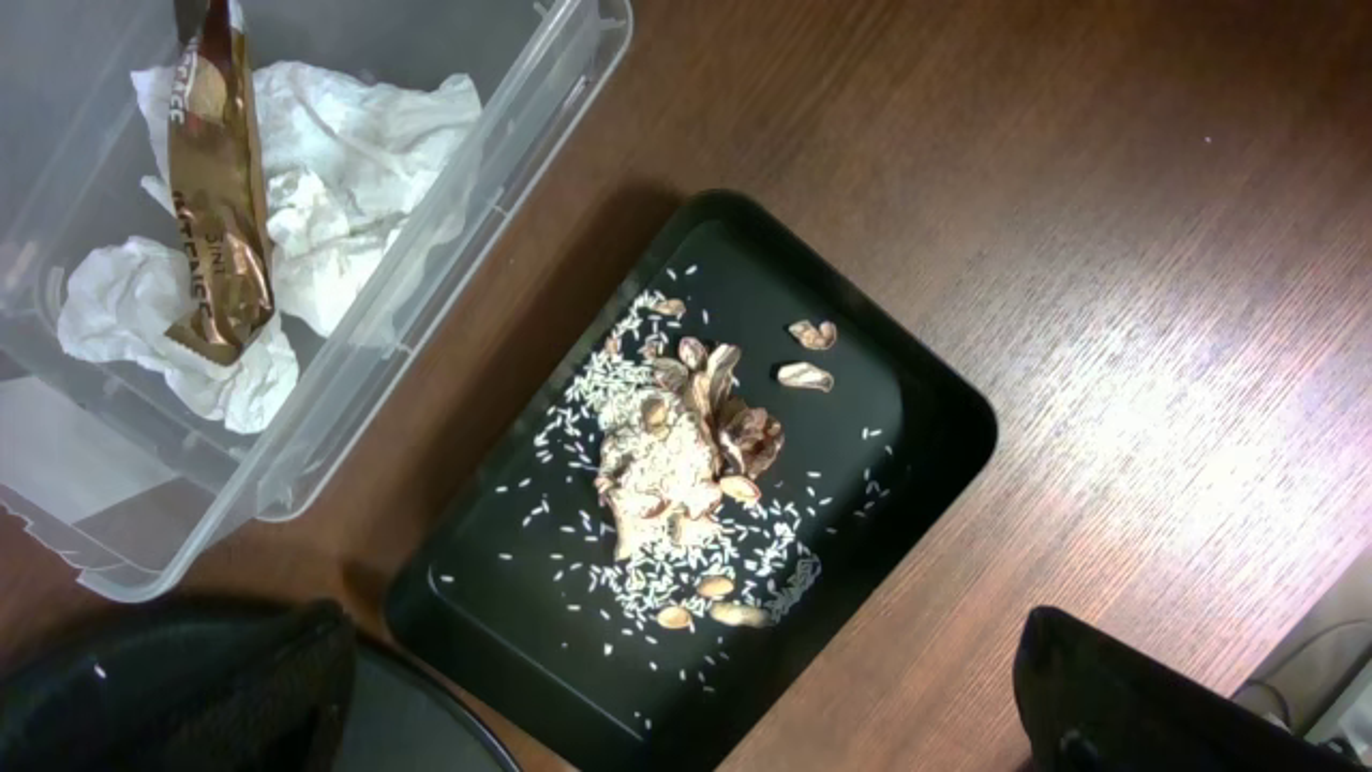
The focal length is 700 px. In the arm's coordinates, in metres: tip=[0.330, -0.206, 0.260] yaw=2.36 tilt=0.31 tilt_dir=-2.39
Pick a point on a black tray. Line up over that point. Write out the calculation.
Black tray: at (479, 614)
Spot straight below the gripper: (677, 390)
Offset right in the image ~ -0.107 m
Offset up in the image ~ -0.125 m
Image right, in the arm's axes = (cos(yaw), sin(yaw)) = (cos(2.36), sin(2.36)) = (-0.710, 0.704)
Image up, in the arm's axes = (-sin(yaw), cos(yaw)) = (-0.704, -0.710)
Move = offset right * image right + offset up * image up = -0.107 * (-0.710, 0.704) + (-0.125) * (-0.704, -0.710) = (0.164, 0.013) m
Goal = tip + move = (0.330, -0.206) + (0.164, 0.013) = (0.494, -0.193) m
Distance to move = sqrt(0.164**2 + 0.013**2) = 0.165 m
Lined up already (within 0.02 m)? 0.165 >= 0.02, so no
